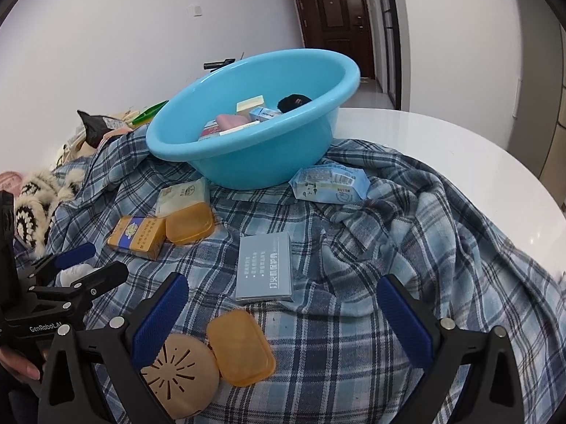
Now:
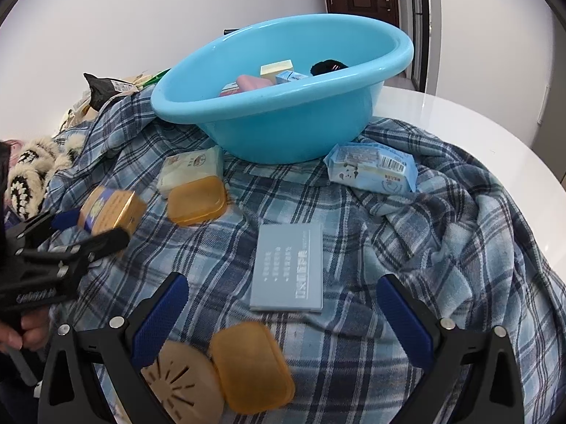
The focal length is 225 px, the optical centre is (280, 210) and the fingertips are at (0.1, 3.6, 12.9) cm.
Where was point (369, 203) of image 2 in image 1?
[330, 213]
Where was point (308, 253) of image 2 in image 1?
[278, 254]
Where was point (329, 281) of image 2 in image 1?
[298, 276]
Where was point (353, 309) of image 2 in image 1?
[316, 294]
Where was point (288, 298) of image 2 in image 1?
[264, 289]
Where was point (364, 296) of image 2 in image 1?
[327, 286]
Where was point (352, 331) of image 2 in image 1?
[316, 311]
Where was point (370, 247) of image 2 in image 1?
[327, 245]
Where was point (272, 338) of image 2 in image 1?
[255, 324]
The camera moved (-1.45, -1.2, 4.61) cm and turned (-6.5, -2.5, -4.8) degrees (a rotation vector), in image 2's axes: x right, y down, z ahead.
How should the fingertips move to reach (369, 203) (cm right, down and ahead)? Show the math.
Match in image 1: (330, 213)
Lens distortion: too large to triangulate
Depth ~ 17.7 cm
Right of the camera ~ 7.4 cm
Down from the camera ~ -0.6 cm
From the fingertips = (right, down, depth) - fingertips = (7.4, -0.6, 17.7) - (0.1, 3.6, 12.9) = (7.3, -4.2, 4.8) cm
Between the fingers? no
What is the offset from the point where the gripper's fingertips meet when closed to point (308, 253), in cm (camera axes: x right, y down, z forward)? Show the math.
Match in image 1: (278, 254)
Lens distortion: small
Corrected for the turn = (278, 254) rotated by (6.5, 2.5, 4.8) degrees = (285, 228)
Shift in y = 228 - 253 = -25 px
Pixels from centre = 228 - 210 = 18 px
Depth = (focal length * move down - pixels from centre * move ahead) / shift = (225 * (-1.2) - 18 * 4.61) / (-25) = (-270 - 82.98) / (-25) = -352.98 / (-25) = 14.1 cm
Right of the camera = (x - centre x) * depth / focal length = (308 - 280) * 14.1 / 225 = 1.8 cm
Down from the camera = (y - centre y) * depth / focal length = (253 - 210) * 14.1 / 225 = 2.7 cm
From the fingertips = (right, down, depth) - fingertips = (1.8, 2.7, 14.1) - (0.1, 3.6, 12.9) = (1.7, -0.9, 1.2) cm
Between the fingers? maybe
